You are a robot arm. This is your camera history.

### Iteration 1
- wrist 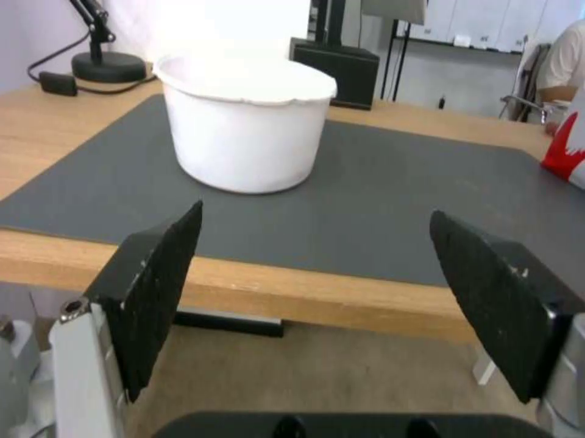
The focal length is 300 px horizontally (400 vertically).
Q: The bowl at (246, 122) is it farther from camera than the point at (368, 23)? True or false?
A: False
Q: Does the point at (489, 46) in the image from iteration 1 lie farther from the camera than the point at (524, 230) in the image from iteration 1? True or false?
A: True

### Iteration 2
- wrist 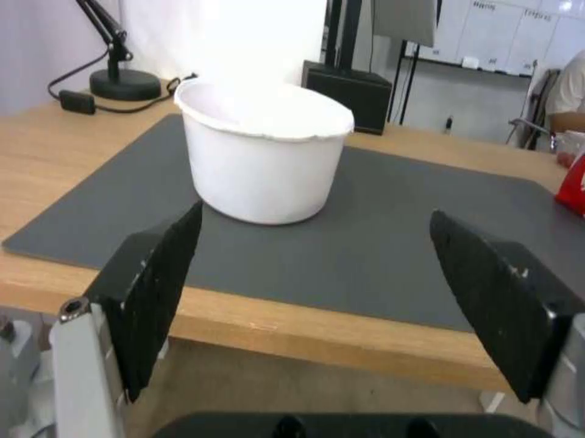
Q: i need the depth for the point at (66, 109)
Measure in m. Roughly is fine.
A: 0.5

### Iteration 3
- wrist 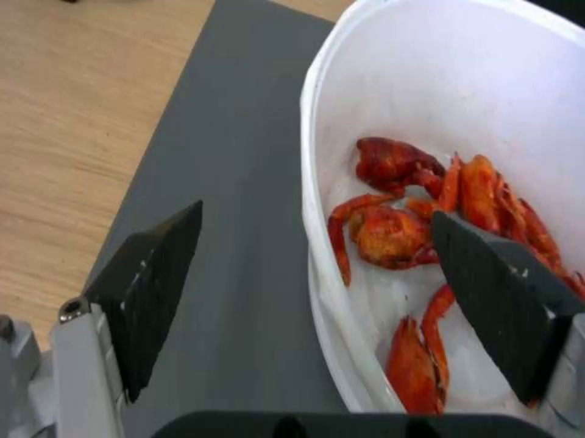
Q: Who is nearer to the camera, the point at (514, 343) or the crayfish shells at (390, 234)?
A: point at (514, 343)
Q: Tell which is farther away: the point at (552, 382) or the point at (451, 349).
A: point at (451, 349)
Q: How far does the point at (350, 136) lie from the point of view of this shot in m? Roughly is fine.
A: 0.2
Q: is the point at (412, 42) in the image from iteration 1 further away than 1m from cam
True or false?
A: True
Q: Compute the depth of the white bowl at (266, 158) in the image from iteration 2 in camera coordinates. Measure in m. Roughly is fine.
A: 0.3

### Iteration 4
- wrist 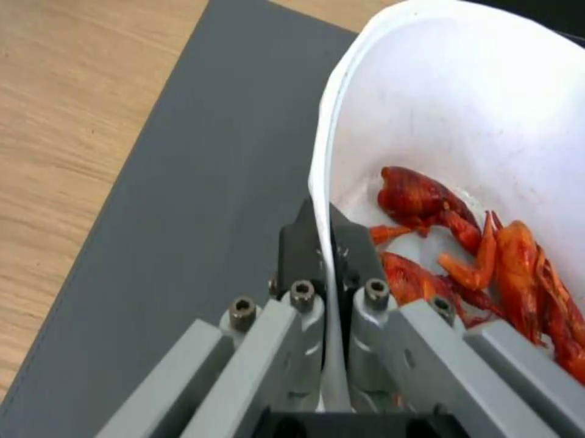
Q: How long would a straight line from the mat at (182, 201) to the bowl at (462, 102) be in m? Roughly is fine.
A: 0.2
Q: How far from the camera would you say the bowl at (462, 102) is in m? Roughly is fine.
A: 0.2
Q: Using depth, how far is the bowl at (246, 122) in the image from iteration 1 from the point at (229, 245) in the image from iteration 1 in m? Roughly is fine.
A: 0.1
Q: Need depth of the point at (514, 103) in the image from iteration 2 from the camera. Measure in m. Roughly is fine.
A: 3.0
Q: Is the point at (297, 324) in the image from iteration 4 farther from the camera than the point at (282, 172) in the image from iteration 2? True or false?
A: False
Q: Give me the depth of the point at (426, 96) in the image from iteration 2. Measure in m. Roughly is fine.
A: 3.0
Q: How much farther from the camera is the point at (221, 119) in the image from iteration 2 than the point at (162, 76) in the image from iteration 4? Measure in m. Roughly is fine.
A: 0.2
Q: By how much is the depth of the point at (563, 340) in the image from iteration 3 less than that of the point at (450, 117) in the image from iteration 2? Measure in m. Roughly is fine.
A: 3.0
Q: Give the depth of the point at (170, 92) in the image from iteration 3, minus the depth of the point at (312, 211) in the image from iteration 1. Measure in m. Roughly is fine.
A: -0.1
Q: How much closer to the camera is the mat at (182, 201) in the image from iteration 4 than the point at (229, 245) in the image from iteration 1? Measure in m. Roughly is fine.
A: 0.1
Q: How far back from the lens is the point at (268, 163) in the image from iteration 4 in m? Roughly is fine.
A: 0.2
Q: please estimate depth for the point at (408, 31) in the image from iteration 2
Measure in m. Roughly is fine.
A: 1.8
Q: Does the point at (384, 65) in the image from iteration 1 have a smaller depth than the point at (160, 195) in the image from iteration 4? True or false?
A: False
